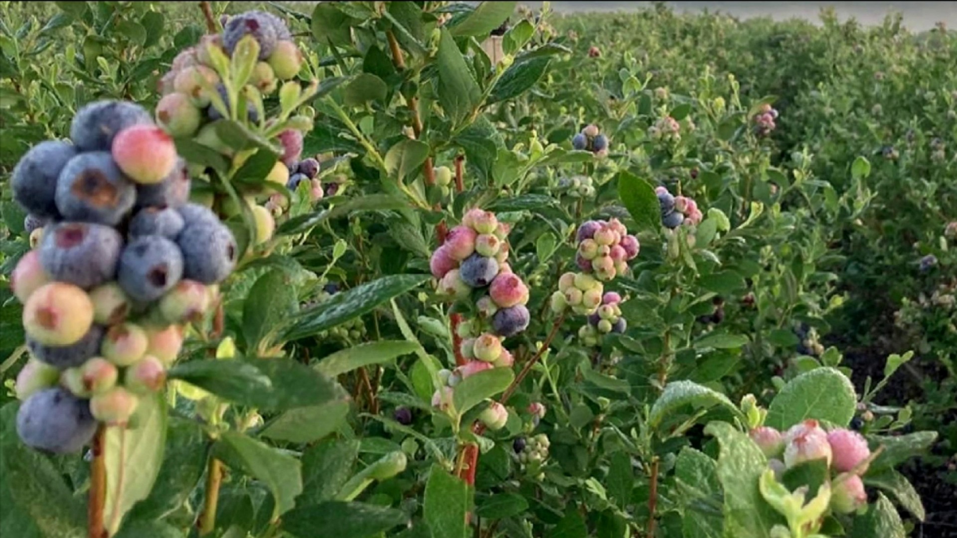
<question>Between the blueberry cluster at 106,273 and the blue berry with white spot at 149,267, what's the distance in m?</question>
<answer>0.009 metres</answer>
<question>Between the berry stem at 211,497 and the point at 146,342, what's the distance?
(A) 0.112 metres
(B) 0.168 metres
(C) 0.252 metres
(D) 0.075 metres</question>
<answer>(D) 0.075 metres</answer>
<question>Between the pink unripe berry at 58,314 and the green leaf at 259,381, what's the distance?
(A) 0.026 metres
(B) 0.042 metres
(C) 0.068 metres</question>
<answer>(B) 0.042 metres</answer>
